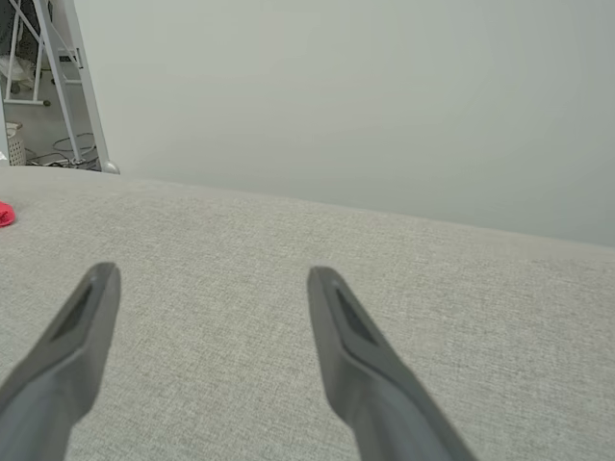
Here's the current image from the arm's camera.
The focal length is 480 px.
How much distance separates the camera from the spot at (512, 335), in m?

Approx. 0.297 m.

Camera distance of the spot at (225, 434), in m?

Approx. 0.225 m.

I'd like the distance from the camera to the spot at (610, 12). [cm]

Approx. 49.7 cm.

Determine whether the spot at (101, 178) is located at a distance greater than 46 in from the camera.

No.

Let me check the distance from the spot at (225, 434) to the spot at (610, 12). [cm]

Approx. 51.2 cm.

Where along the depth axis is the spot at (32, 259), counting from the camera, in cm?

Approx. 34.9 cm.

